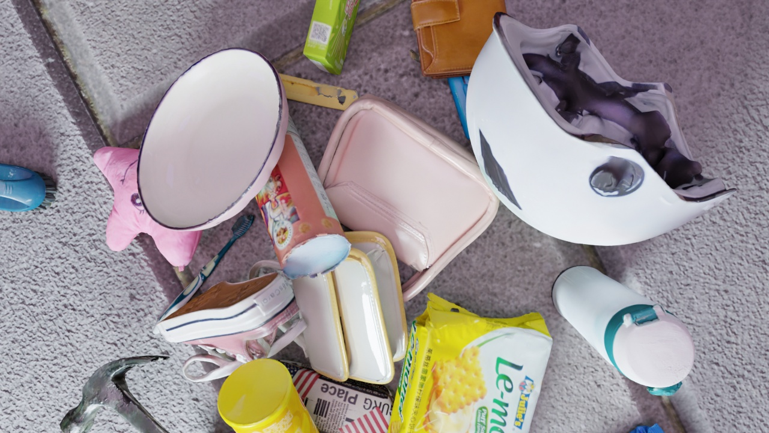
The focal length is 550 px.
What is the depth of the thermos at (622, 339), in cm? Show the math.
Edge pixels: (555, 279), (689, 372)
Physical span across the line of sight: about 15.5 cm
Span in pixels = sqrt((689 - 555)^2 + (372 - 279)^2) = 163 px
Distance from the camera = focal length * physical span / span in pixels = 550 * 15.5 / 163 = 52.3 cm
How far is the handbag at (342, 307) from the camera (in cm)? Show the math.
Edge pixels: (347, 231), (347, 379)
Physical span across the line of sight: about 16.4 cm
Span in pixels = 379 - 231 = 148 px
Distance from the camera = focal length * physical span / span in pixels = 550 * 16.4 / 148 = 60.9 cm
